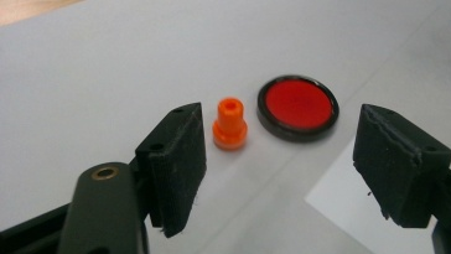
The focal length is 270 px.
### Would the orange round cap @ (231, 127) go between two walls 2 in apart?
yes

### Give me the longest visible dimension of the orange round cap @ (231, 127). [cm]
approximately 3.7 cm

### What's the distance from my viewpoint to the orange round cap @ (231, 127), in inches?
approximately 7.4 in

